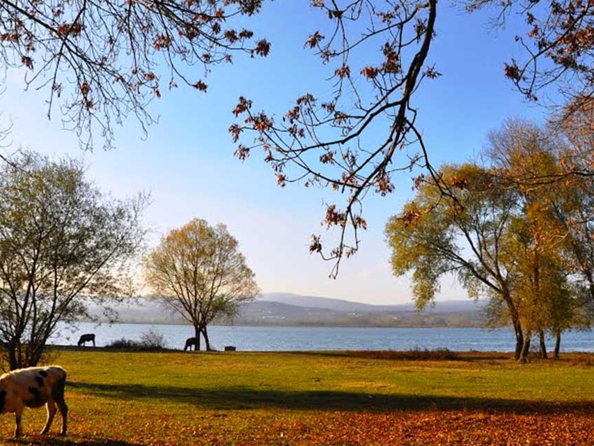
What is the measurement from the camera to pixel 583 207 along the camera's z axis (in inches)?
1468

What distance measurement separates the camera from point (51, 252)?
2460 cm

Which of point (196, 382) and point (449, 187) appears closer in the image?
point (449, 187)

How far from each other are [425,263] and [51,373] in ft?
108

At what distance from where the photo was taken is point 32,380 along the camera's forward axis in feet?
42.1

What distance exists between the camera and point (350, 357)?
4685 centimetres

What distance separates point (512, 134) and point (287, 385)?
77.4ft

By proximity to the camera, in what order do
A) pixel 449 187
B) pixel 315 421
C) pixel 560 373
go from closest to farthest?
pixel 449 187
pixel 315 421
pixel 560 373

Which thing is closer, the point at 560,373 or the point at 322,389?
the point at 322,389

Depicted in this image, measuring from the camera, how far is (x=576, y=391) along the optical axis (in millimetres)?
22486

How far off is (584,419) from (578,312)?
27218mm

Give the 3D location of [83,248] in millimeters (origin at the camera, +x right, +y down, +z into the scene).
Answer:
(-8519, 1015, 25327)

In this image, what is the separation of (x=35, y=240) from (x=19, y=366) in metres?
4.95

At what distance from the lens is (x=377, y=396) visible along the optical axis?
68.9 feet

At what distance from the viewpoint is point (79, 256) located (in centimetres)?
2514

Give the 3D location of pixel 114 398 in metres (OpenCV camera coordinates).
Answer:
(-5.85, 5.65, 20.34)

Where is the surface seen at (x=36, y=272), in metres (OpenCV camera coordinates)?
(-10.08, 1.90, 24.65)

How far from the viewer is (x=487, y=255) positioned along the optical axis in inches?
1647

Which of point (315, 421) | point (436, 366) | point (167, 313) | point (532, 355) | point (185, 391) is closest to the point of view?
point (315, 421)

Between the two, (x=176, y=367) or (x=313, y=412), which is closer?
(x=313, y=412)

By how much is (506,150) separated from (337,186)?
1384 inches

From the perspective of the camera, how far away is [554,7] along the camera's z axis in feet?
27.2

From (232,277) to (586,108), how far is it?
5115 centimetres
